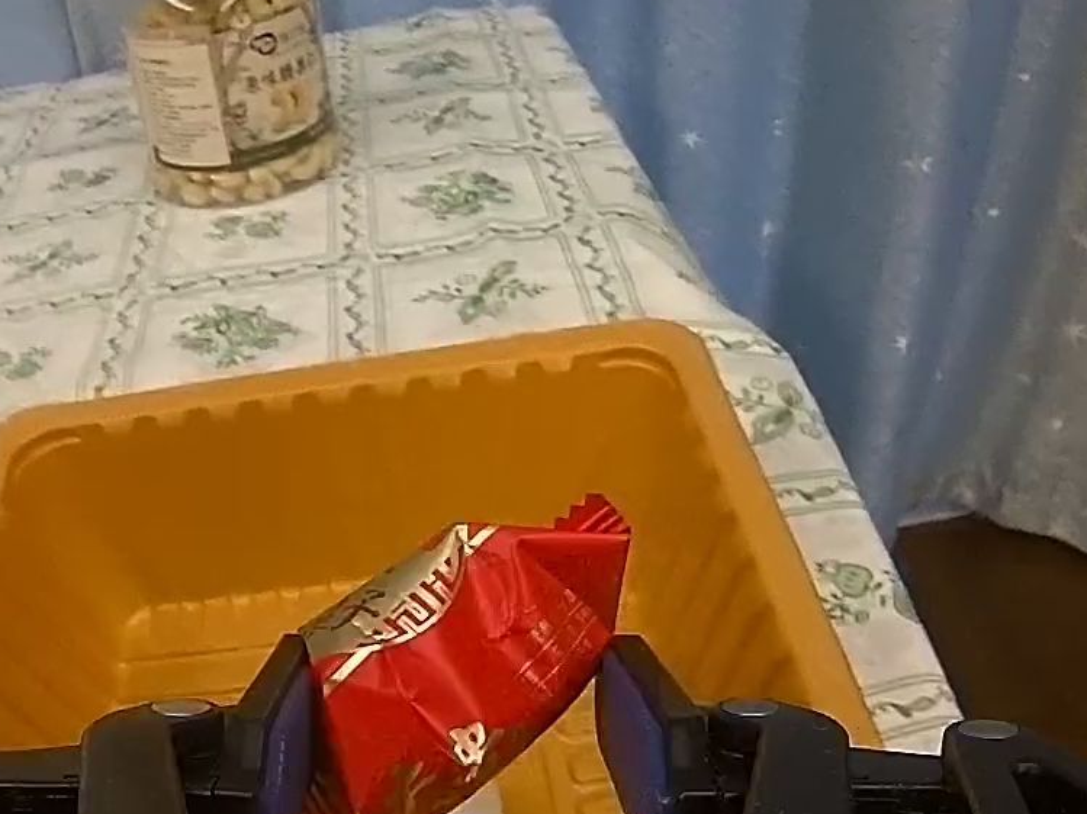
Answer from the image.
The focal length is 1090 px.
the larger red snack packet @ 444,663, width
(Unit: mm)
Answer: About 29 mm.
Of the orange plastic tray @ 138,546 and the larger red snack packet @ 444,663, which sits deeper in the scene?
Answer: The orange plastic tray.
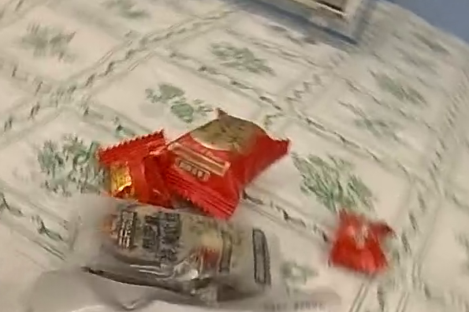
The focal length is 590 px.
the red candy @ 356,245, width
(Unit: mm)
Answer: About 23 mm.
